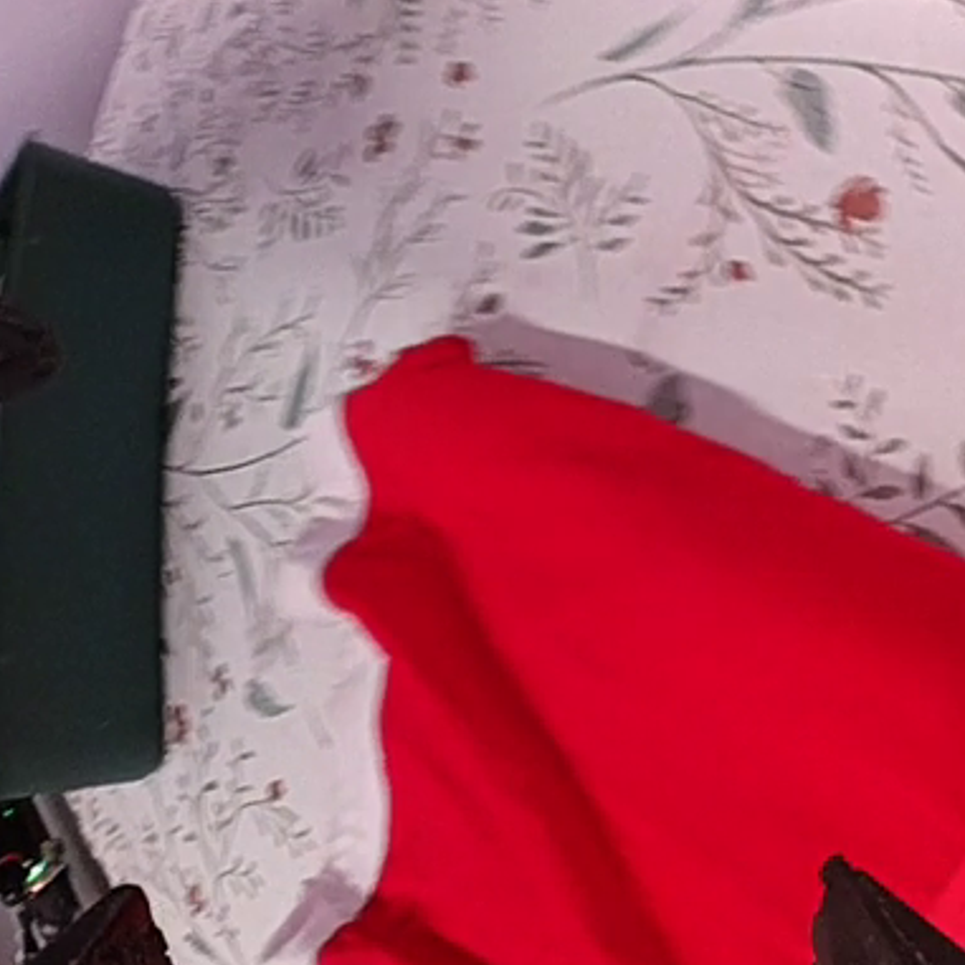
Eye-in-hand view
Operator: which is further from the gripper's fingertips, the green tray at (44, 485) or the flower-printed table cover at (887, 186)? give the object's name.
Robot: The green tray
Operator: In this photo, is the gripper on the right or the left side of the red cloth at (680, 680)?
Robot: Left
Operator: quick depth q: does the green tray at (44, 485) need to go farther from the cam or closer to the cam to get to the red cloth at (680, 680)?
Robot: Closer
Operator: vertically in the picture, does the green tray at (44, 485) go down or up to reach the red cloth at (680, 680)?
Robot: Down
